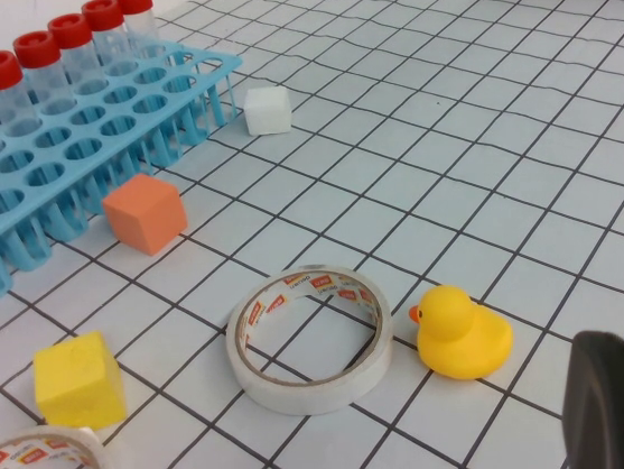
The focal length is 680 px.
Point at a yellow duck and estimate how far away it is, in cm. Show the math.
Location: (459, 332)
Edge pixels: (415, 307), (500, 366)
Span in pixels = sqrt((500 - 415)**2 + (366 - 307)**2) = 103 px
Actual span ~ 5.4 cm
Distance from the camera = focal length * actual span / span in pixels = 680 * 5.4 / 103 = 35.7 cm
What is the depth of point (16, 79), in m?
0.48
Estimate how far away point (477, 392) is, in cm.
35.6
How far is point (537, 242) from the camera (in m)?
0.44
